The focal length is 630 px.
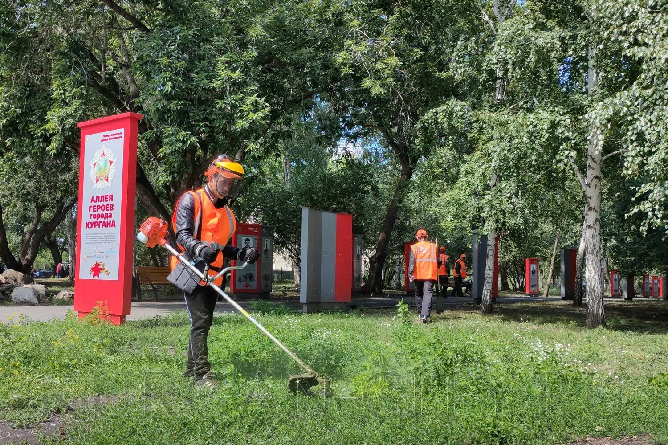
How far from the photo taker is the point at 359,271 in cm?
2562

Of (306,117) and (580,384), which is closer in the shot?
(580,384)

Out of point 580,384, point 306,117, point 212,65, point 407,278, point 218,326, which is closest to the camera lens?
point 580,384

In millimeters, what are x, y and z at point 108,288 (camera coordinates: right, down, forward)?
(-3777, 1111, 10547)

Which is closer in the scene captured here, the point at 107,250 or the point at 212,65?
the point at 107,250

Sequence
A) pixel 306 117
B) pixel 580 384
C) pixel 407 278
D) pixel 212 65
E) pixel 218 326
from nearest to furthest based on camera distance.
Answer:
pixel 580 384 → pixel 218 326 → pixel 212 65 → pixel 306 117 → pixel 407 278

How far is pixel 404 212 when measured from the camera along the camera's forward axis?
3114cm

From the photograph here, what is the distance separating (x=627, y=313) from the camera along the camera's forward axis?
18422mm

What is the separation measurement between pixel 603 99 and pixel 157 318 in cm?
910

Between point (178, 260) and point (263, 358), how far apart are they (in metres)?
1.23

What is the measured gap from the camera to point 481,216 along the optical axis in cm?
1470

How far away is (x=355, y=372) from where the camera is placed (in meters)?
5.81

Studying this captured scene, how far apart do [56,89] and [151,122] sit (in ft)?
7.12

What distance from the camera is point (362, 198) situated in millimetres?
28078

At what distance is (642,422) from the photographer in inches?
179

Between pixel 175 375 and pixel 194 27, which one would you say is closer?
pixel 175 375

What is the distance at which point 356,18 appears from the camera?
1641 cm

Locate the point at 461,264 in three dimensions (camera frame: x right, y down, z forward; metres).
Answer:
(5.54, 1.84, 27.36)

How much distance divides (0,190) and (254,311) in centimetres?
1915

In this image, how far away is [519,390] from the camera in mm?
4984

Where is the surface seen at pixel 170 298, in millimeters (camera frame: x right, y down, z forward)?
(-5688, 2631, 21891)

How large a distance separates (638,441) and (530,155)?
8024 mm

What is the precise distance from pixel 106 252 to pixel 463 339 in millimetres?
6881
